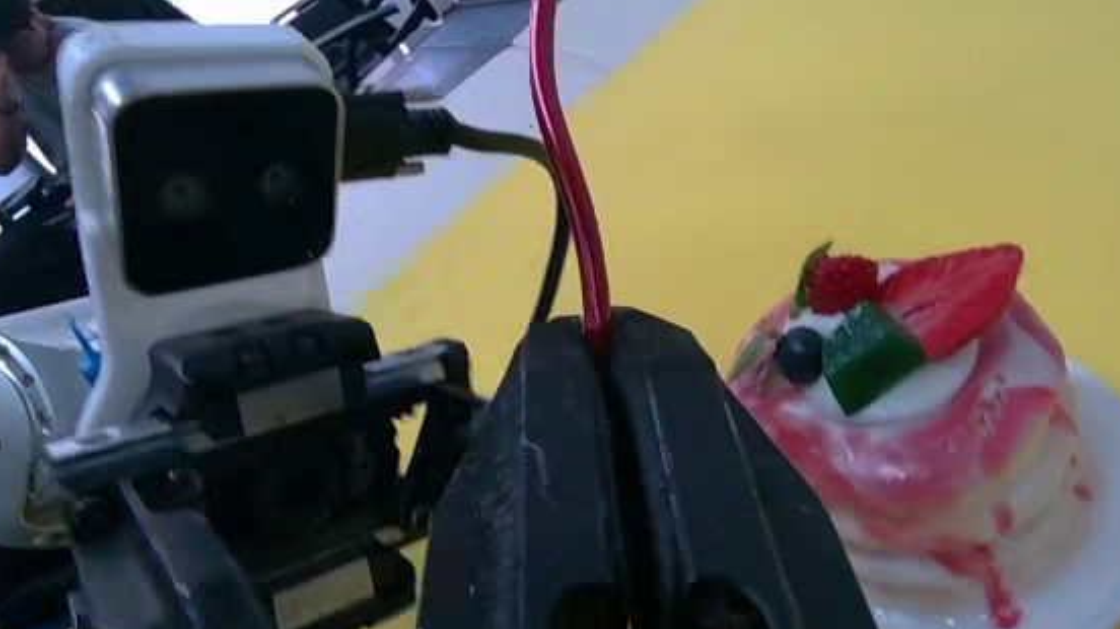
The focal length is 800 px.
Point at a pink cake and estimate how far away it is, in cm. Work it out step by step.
Location: (918, 400)
Edge pixels: (834, 257), (1046, 574)
Apparent size = √((1046 - 834)² + (574 - 257)²) = 381 px
Real size ≈ 9.6 cm
Distance from the camera = focal length · real size / apparent size = 800 · 9.6 / 381 = 20.2 cm
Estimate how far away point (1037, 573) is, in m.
0.202
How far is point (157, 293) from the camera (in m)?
0.152
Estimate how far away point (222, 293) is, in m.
0.160
